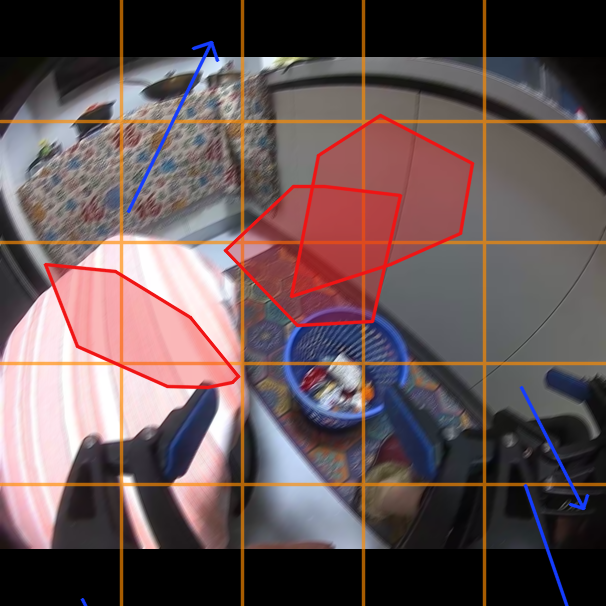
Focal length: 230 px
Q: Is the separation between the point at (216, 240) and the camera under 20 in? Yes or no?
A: no
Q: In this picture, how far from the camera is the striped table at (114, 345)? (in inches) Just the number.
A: 8.7
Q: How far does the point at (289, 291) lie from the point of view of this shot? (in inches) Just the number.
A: 36.0
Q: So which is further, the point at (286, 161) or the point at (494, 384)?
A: point at (286, 161)
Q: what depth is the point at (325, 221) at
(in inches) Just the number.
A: 28.6
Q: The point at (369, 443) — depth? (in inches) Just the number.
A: 22.2
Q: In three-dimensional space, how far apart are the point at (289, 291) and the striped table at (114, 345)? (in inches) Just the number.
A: 28.8
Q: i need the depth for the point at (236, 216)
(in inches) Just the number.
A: 46.3
